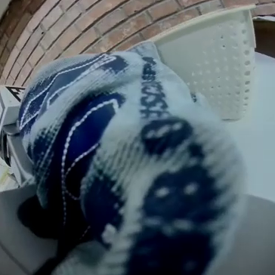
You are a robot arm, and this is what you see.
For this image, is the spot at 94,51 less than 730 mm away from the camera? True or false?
True.
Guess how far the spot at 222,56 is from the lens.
Approx. 219 mm.
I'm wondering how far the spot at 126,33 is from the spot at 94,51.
Approx. 142 mm.
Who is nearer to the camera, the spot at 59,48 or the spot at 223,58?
The spot at 223,58.
